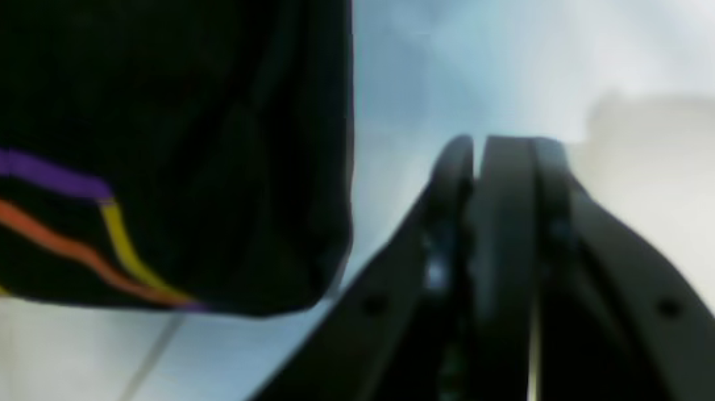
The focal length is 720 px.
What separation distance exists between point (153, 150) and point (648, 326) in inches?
6.61

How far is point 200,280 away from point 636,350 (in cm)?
16.4

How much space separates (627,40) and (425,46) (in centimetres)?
4.8

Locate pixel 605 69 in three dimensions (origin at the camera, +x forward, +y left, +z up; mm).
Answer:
(161, -57, 31)

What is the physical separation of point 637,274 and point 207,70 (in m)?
0.147

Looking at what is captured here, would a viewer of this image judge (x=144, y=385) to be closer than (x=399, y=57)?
No

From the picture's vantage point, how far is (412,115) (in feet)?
0.602

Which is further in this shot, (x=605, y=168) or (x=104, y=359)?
(x=104, y=359)

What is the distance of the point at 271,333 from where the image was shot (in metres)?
0.227

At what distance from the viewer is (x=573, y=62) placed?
0.535 feet

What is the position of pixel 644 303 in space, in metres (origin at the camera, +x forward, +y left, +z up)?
(0.075, -0.032, -0.011)

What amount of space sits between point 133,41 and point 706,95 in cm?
14.6

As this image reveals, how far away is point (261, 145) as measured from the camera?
0.201 meters

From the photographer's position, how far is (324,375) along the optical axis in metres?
0.073

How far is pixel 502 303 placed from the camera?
8.4 cm

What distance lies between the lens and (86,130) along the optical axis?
223 millimetres

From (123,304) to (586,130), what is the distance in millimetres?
148

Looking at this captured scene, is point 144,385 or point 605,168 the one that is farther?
point 144,385

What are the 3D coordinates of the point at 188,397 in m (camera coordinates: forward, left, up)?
(0.247, 0.053, -0.065)

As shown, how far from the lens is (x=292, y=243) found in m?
0.204

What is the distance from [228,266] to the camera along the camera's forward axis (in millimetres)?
213
